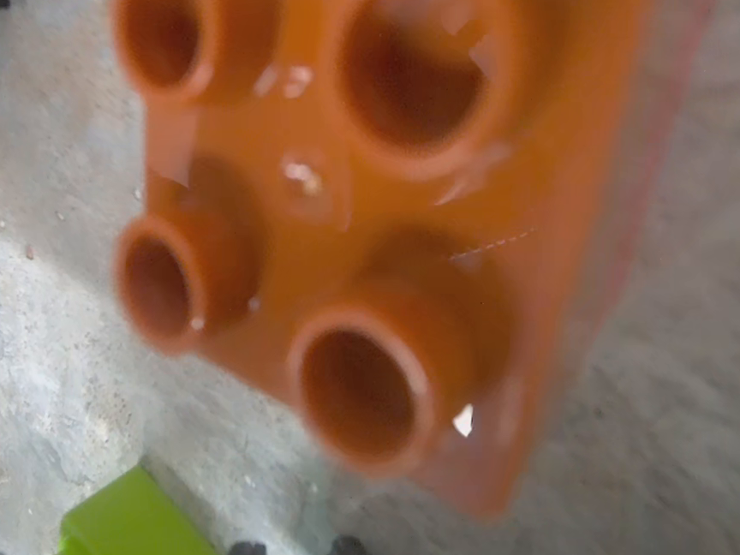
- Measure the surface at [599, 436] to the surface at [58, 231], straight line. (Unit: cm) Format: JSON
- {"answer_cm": 11.3}
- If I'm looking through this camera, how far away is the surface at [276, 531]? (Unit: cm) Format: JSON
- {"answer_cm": 11.0}
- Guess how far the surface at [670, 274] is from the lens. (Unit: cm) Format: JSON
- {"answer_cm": 6.5}
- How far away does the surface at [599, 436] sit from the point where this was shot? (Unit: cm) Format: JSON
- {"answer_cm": 7.3}
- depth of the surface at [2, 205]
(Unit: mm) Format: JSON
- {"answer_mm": 133}
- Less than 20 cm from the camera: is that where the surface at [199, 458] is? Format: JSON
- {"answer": true}
